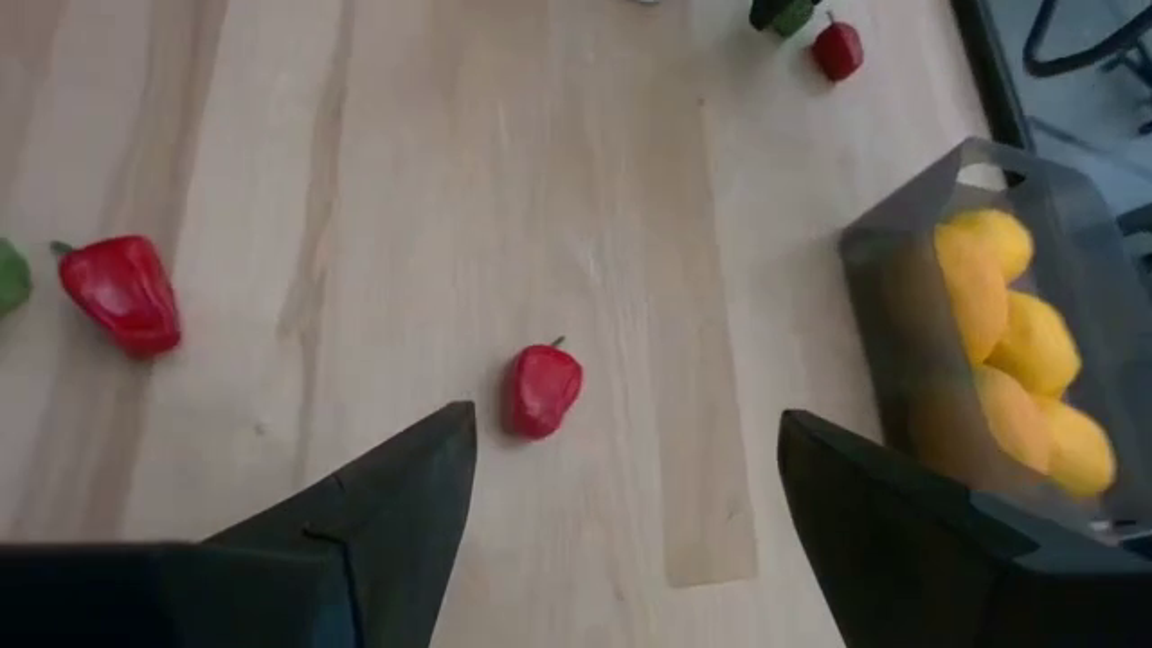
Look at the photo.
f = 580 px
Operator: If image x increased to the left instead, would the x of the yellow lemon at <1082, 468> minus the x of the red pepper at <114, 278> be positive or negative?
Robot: negative
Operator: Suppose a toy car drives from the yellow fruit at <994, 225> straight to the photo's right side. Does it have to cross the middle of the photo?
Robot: no
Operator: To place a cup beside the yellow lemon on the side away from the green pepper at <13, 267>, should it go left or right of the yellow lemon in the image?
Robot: right
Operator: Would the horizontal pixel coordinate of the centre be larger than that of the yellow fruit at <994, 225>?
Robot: no
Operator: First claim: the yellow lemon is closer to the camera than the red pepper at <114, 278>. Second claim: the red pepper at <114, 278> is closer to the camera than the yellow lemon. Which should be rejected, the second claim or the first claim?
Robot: the first claim
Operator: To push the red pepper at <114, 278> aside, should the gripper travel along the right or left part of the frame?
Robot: left
